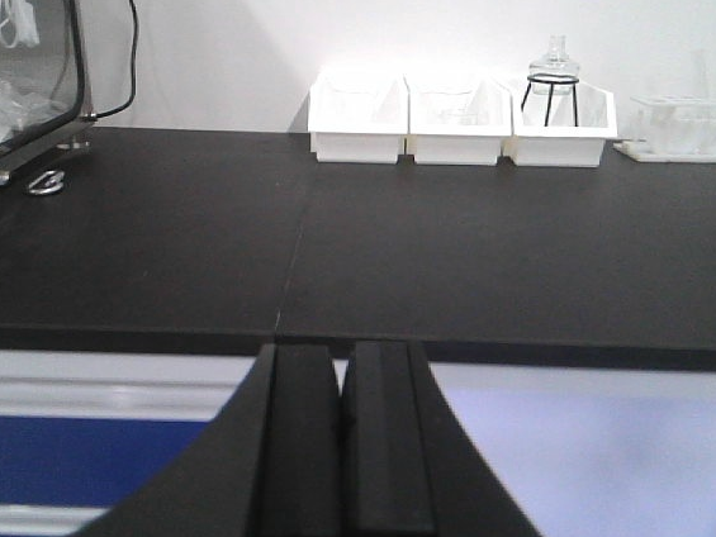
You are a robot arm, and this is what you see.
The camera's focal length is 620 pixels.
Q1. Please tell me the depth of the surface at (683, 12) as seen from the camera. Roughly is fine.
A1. 108cm

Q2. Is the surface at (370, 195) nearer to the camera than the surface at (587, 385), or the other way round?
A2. The surface at (587, 385)

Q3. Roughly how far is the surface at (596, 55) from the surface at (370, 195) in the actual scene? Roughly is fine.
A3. 56cm

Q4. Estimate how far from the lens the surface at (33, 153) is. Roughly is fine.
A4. 82cm

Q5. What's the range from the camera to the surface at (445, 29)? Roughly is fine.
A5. 110cm

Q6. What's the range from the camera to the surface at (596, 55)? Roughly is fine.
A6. 111cm

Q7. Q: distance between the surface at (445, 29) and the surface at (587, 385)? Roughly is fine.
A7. 76cm

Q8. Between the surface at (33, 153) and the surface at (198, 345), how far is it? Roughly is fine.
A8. 48cm

